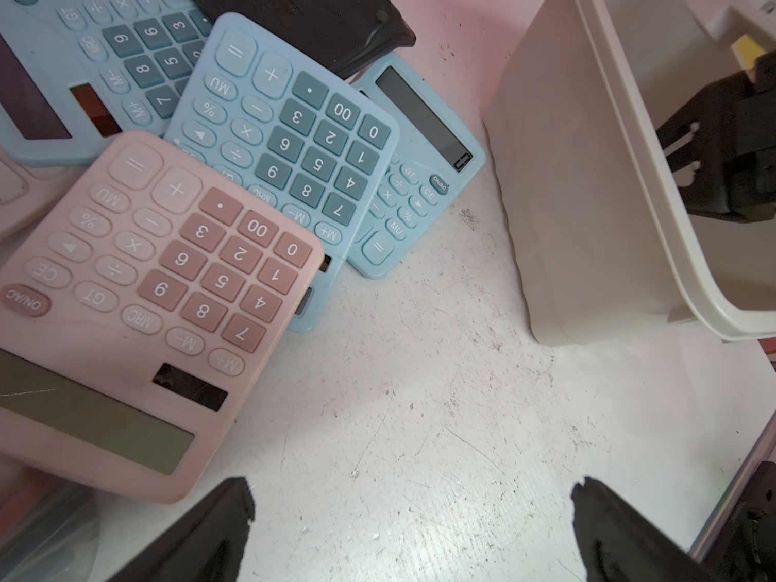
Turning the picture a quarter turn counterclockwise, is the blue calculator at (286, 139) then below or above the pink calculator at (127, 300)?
above

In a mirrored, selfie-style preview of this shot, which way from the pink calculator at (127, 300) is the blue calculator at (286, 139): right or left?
left

